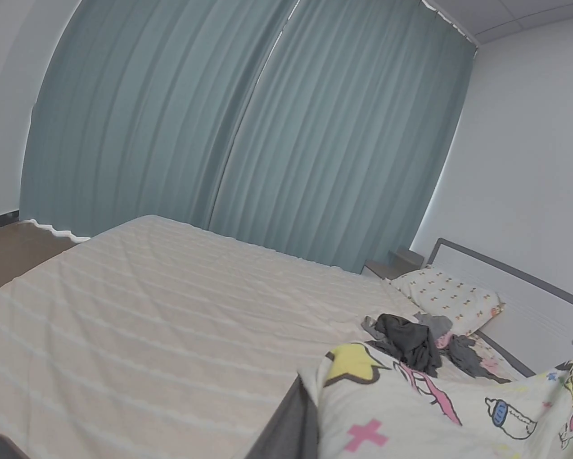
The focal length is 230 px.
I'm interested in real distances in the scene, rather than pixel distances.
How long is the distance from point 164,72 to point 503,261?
246.2 cm

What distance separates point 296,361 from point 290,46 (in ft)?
6.03

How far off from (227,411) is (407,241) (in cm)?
200.1

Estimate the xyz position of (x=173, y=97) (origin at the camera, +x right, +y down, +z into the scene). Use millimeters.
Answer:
(-762, -875, 1395)

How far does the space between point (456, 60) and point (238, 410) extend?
280.6cm

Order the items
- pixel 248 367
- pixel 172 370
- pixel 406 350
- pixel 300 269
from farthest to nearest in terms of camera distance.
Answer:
pixel 300 269
pixel 406 350
pixel 248 367
pixel 172 370

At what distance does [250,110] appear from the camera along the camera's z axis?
1.49 m

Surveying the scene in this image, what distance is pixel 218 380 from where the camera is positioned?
15.69 inches

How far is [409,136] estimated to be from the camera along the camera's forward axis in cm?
168.7

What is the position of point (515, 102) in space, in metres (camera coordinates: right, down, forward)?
(1.637, -1.004, 1.109)

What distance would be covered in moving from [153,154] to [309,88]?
1.14 metres

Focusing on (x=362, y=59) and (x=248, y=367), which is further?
(x=362, y=59)

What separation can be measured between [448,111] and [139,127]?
2.44m

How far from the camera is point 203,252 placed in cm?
103.2

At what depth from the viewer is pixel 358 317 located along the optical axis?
84.8cm

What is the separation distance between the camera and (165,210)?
5.080 ft

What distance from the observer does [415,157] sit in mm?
1733

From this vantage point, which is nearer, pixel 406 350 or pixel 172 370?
pixel 172 370

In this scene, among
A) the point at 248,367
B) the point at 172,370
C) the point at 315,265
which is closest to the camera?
the point at 172,370

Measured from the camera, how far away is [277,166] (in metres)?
1.60

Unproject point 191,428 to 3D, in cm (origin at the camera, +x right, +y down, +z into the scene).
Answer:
(-16.2, 30.5, 28.1)

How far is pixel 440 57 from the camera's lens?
154.5 centimetres
